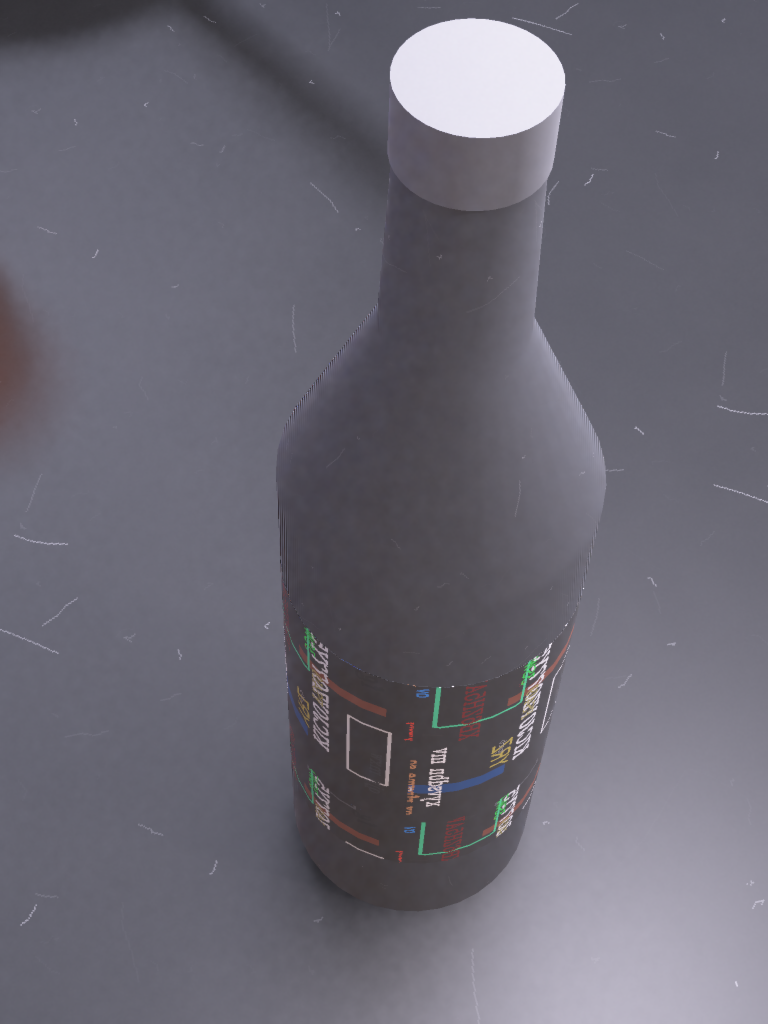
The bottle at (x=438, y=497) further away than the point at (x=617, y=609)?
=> no
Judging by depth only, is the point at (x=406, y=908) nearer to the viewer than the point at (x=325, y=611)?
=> no
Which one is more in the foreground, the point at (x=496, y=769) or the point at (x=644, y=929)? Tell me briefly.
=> The point at (x=496, y=769) is the nearer one.
